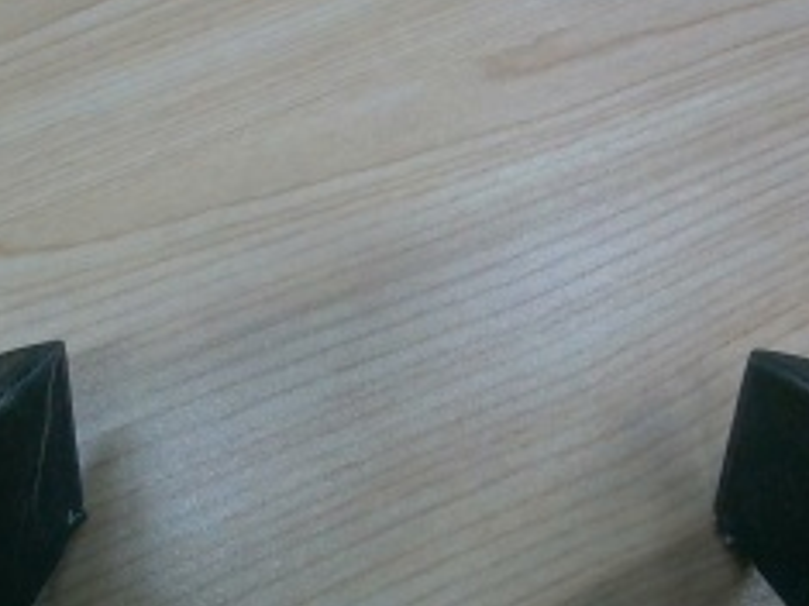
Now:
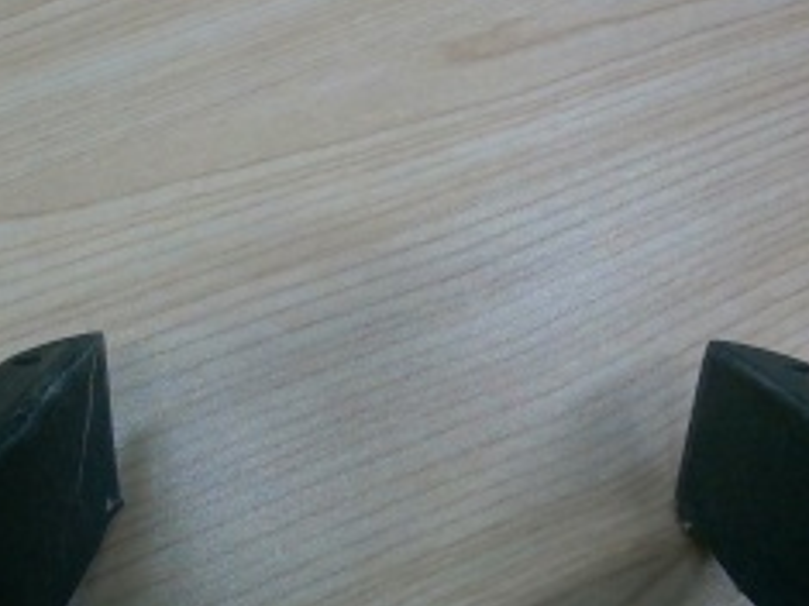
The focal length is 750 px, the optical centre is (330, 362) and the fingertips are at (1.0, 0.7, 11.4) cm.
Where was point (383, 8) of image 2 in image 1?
[420, 19]
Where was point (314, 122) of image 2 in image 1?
[351, 144]
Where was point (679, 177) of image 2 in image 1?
[735, 199]
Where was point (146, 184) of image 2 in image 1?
[177, 212]
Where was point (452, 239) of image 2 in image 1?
[503, 267]
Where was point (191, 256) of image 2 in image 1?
[228, 290]
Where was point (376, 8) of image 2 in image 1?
[413, 19]
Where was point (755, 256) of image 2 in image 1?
out of view
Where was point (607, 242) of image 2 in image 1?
[665, 270]
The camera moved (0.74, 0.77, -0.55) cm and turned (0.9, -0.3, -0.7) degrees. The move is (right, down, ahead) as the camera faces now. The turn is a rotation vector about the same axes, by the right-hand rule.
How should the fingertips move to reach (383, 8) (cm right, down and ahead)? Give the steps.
Same point in image 1: (420, 19)
Lens distortion: small
With the camera's turn undone = (420, 19) rotated by (-0.9, 0.3, 0.7) degrees = (427, 34)
Parallax in x = 427 - 383 = 44 px
Pixels from centre = 427 - 330 = 97 px
Depth = (focal length * move right - pixels from centre * move ahead) / parallax = (750 * 0.74 - 97 * (-0.55)) / 44 = (555 - (-53.35)) / 44 = 608.35 / 44 = 13.8 cm
Right of the camera = (x - centre x) * depth / focal length = (383 - 330) * 13.8 / 750 = 1.0 cm
Down from the camera = (y - centre y) * depth / focal length = (8 - 362) * 13.8 / 750 = -6.5 cm
From the fingertips = (right, down, depth) - fingertips = (1.0, -6.5, 13.8) - (1.0, 0.7, 11.4) = (0.0, -7.2, 2.4) cm
Would closing now pinch that exact spot? no
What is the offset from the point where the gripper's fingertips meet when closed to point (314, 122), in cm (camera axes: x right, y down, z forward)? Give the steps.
Same point in image 1: (351, 144)
Lens distortion: small
With the camera's turn undone = (351, 144) rotated by (-0.9, 0.3, 0.7) degrees = (357, 157)
Parallax in x = 357 - 314 = 43 px
Pixels from centre = 357 - 330 = 27 px
Depth = (focal length * move right - pixels from centre * move ahead) / parallax = (750 * 0.74 - 27 * (-0.55)) / 43 = (555 - (-14.85)) / 43 = 569.85 / 43 = 13.3 cm
Right of the camera = (x - centre x) * depth / focal length = (314 - 330) * 13.3 / 750 = -0.3 cm
Down from the camera = (y - centre y) * depth / focal length = (122 - 362) * 13.3 / 750 = -4.3 cm
From the fingertips = (right, down, depth) - fingertips = (-0.3, -4.3, 13.3) - (1.0, 0.7, 11.4) = (-1.3, -5.0, 1.9) cm
Would closing now pinch that exact spot? no
